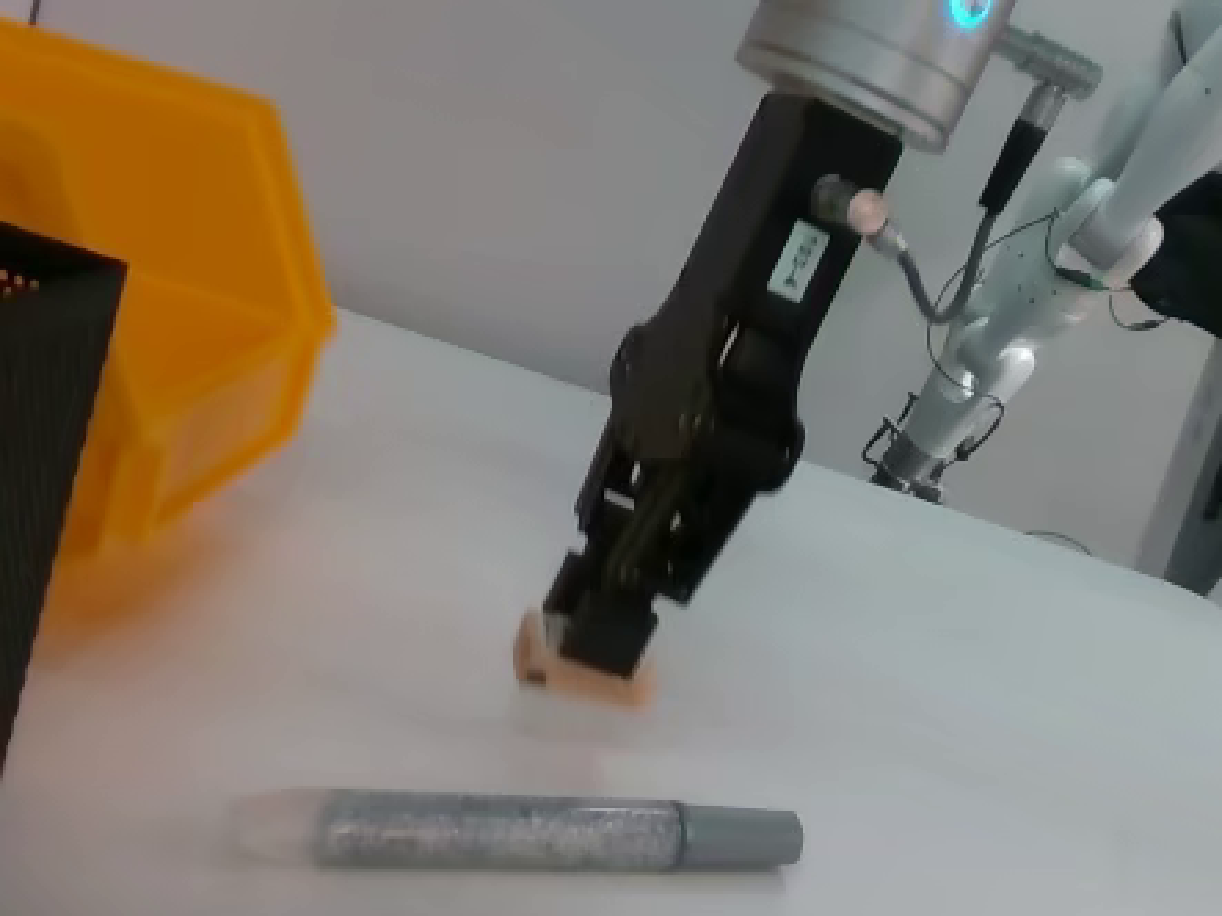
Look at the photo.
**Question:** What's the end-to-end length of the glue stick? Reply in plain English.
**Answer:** My estimate is 12.8 cm.

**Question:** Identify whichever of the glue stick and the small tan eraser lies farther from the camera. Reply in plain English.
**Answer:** The small tan eraser is further away.

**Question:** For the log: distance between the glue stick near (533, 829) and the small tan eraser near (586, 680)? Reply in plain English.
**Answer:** 7.5 cm or so.

